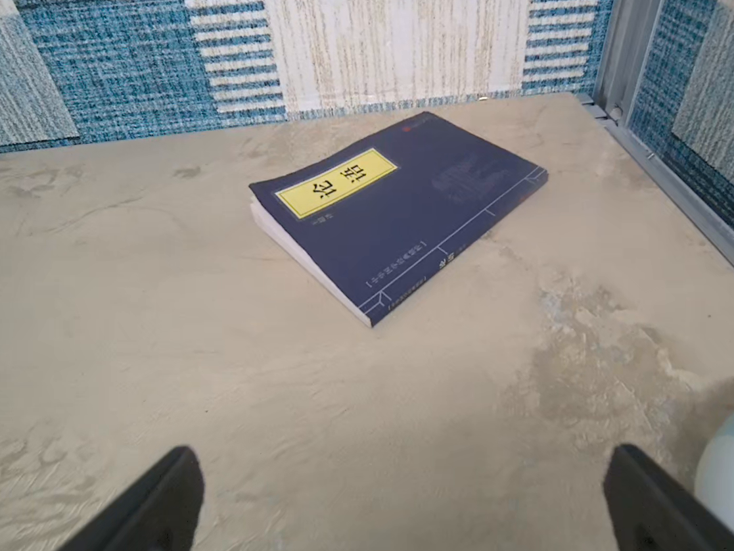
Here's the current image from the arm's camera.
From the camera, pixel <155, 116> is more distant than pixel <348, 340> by 203 mm.
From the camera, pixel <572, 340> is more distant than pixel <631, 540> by 168 mm.
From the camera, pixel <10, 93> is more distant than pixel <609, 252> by 147 mm.
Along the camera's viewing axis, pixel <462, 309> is 281 mm out.
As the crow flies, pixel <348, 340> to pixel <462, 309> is 74 mm.
